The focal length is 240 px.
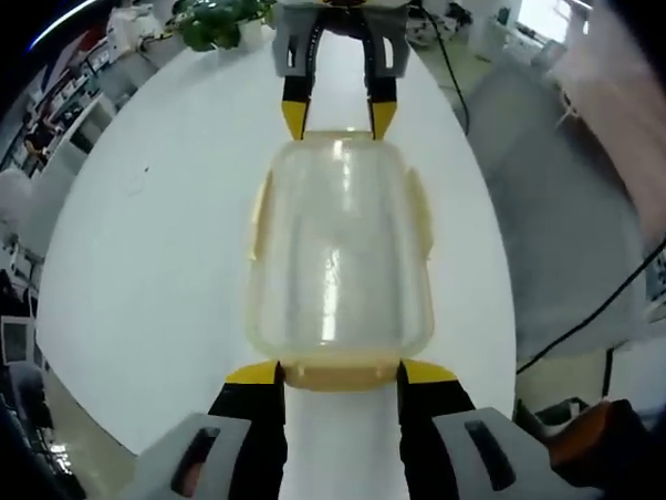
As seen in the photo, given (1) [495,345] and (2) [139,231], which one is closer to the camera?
(1) [495,345]

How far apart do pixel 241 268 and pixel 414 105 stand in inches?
15.06

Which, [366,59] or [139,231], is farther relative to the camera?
[139,231]

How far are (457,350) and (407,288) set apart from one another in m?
0.100

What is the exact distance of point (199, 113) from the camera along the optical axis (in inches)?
15.22

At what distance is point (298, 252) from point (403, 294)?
0.091 metres

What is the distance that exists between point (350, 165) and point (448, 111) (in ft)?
0.956

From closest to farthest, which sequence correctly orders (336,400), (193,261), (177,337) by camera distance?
1. (336,400)
2. (177,337)
3. (193,261)

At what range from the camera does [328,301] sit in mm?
177

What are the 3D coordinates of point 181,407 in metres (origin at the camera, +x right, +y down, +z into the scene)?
(-0.179, 0.185, 0.186)

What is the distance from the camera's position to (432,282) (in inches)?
8.97

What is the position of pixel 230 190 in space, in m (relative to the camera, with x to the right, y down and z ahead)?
(-0.139, -0.080, 0.289)

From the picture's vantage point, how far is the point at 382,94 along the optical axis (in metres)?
0.155

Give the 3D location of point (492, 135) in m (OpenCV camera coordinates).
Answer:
(0.291, -0.210, 0.317)

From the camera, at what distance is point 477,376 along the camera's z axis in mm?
185

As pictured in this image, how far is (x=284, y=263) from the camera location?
18.9 centimetres

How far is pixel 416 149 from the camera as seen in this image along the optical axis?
0.299m

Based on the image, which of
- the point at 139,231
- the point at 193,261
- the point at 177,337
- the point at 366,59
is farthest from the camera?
the point at 139,231

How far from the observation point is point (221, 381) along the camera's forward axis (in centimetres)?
20.1

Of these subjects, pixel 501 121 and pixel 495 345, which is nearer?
pixel 495 345

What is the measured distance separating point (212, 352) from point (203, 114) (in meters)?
0.456

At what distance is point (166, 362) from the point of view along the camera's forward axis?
20.7cm
